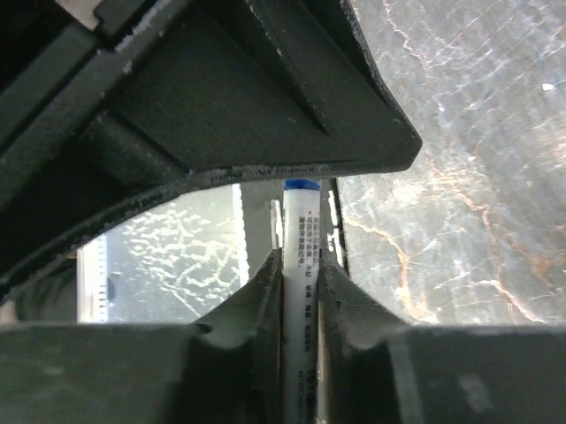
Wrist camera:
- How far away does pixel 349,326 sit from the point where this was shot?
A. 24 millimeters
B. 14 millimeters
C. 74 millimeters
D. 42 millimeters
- C
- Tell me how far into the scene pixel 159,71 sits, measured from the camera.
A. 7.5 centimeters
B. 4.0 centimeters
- A
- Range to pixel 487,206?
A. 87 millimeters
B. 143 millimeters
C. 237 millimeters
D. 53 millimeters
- C
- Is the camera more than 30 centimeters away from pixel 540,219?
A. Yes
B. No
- B
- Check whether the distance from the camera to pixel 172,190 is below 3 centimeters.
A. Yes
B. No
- B
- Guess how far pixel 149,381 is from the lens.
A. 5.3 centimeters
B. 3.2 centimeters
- B
